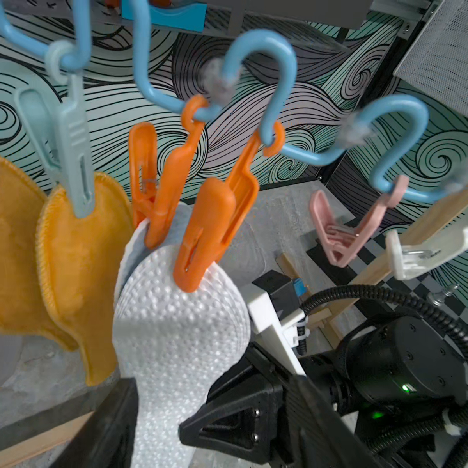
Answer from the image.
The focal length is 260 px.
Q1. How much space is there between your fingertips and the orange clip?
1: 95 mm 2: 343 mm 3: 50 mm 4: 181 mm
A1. 3

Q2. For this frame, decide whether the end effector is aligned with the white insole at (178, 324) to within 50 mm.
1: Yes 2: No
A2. 1

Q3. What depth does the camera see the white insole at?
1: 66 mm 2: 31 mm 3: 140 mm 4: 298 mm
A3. 3

